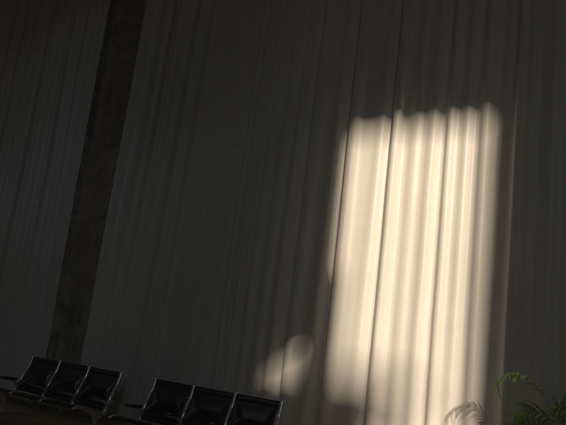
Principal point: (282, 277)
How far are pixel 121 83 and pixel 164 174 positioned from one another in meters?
2.46

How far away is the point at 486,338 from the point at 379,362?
1179 mm

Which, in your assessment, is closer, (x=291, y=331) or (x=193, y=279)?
(x=291, y=331)

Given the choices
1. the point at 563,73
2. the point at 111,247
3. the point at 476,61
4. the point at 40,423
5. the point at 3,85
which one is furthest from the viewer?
the point at 3,85

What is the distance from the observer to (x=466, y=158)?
220 inches

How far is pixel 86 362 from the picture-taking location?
7.73 metres

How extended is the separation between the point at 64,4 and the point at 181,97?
426 centimetres

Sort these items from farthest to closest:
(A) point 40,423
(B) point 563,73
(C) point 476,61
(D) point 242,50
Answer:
(D) point 242,50, (A) point 40,423, (C) point 476,61, (B) point 563,73

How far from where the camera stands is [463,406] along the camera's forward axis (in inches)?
203

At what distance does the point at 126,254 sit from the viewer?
764 centimetres

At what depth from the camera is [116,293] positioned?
25.5 feet

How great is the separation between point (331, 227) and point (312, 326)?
4.24 ft

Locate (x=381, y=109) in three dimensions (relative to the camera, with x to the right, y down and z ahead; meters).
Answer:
(1.25, -2.13, 6.16)

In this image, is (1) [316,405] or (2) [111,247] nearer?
(1) [316,405]

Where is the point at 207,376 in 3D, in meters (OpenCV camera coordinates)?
(-1.04, 1.34, 6.69)

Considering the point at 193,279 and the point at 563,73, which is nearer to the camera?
the point at 563,73

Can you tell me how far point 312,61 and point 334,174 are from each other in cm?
178

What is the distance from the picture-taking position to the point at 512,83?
218 inches

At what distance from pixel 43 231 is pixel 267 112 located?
185 inches

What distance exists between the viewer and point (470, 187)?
18.2 feet

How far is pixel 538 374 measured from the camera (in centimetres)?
487

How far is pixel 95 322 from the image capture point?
7799 mm

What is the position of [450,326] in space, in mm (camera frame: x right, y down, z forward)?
(1836, 526, 5332)
